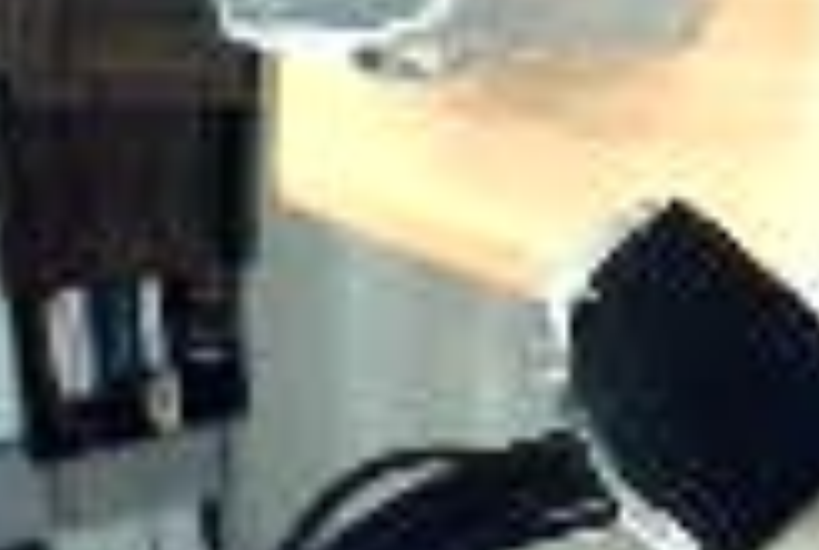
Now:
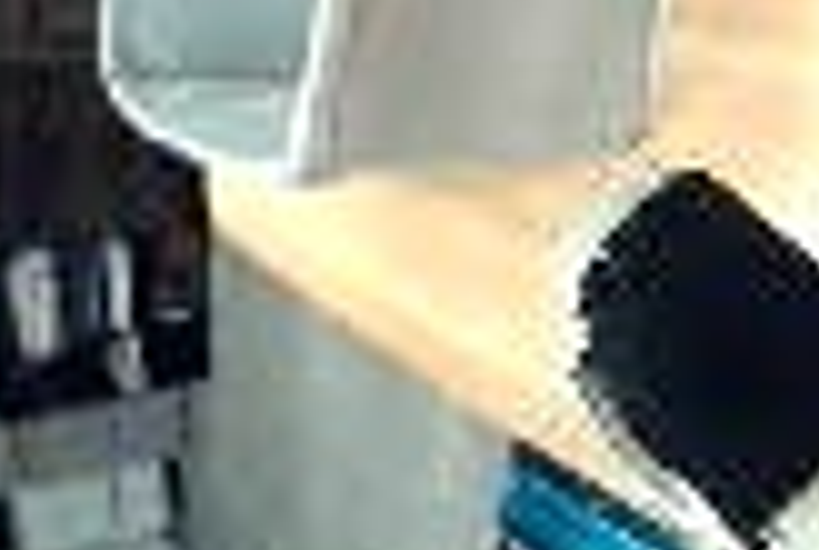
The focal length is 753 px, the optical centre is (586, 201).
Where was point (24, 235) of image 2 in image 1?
[60, 276]
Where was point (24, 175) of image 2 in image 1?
[58, 217]
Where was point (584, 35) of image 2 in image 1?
out of view
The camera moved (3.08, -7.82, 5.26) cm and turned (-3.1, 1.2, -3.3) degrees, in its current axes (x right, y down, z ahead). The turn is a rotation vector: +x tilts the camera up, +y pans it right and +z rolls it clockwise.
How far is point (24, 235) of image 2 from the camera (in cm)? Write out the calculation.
Match in image 1: (60, 276)
Lens distortion: too large to triangulate
Depth by eye ~ 195.4 cm
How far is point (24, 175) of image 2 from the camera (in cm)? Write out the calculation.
Match in image 1: (58, 217)
Lens distortion: too large to triangulate
Depth by eye ~ 192.3 cm
